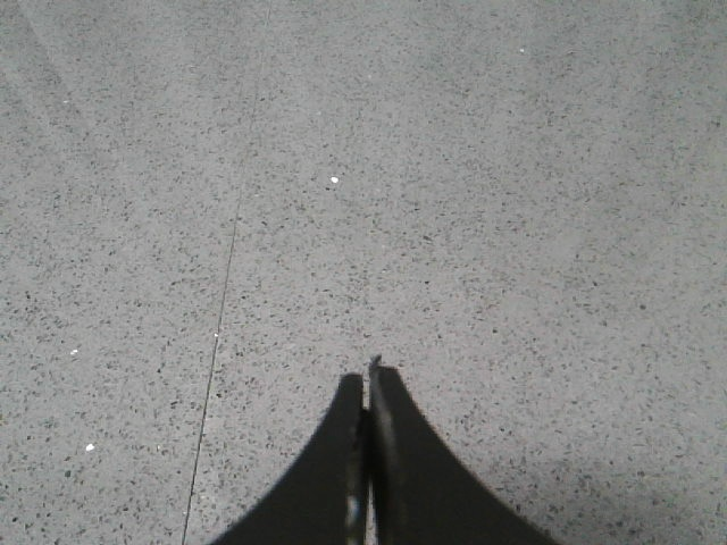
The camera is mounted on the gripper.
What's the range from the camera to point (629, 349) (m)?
0.298 metres
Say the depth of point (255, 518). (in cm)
6.7 centimetres
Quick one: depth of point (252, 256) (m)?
0.348 metres
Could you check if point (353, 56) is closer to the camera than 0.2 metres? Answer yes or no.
no
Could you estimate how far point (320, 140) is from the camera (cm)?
41.0 centimetres
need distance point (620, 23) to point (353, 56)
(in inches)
9.0 inches
